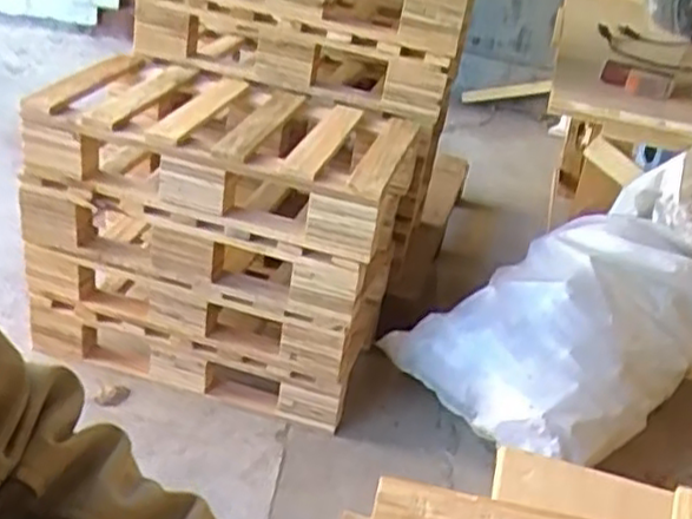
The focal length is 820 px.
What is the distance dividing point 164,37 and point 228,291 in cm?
51.8

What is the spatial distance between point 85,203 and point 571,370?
0.940m

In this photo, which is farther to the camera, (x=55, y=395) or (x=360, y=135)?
(x=360, y=135)

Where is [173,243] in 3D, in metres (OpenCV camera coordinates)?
(-0.311, -0.029, 1.481)

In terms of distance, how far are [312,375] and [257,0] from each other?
772 mm

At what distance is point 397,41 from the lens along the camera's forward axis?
1.721 metres

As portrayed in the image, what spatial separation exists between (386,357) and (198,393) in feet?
1.335

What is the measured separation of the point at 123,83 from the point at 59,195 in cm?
28.4

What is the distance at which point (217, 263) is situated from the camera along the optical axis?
1494 mm

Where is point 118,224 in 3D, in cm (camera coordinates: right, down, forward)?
(-50.4, -7.7, 181.8)

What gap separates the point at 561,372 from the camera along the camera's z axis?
1533mm

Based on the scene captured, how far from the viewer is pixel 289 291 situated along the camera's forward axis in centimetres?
148.6

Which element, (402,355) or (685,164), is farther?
(685,164)

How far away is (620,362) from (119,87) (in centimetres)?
111.5

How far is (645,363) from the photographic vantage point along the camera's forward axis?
158.4cm

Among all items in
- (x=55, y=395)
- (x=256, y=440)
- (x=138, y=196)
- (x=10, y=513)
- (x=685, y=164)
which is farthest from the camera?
(x=685, y=164)

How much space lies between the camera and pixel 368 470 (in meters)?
1.531

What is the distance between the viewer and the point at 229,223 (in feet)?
4.674

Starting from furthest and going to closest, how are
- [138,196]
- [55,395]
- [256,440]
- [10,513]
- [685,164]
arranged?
[685,164] > [256,440] > [138,196] > [55,395] > [10,513]

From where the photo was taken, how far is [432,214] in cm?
263.4

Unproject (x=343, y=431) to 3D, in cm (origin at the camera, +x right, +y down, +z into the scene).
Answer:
(-0.5, 35.4, 168.6)

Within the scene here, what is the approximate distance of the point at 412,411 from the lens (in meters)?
1.649

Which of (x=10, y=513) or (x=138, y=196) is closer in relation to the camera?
(x=10, y=513)
